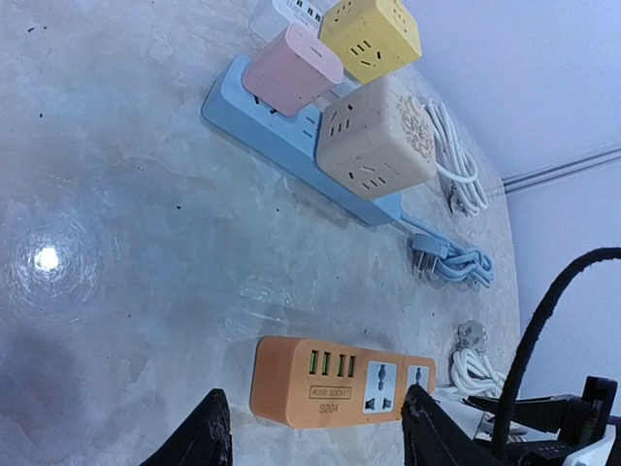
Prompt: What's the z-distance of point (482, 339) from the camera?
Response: Depth: 35.4 centimetres.

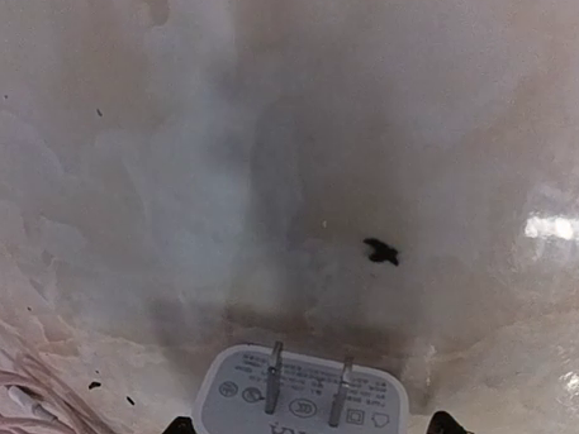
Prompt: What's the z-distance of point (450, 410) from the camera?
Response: Depth: 9.6 centimetres.

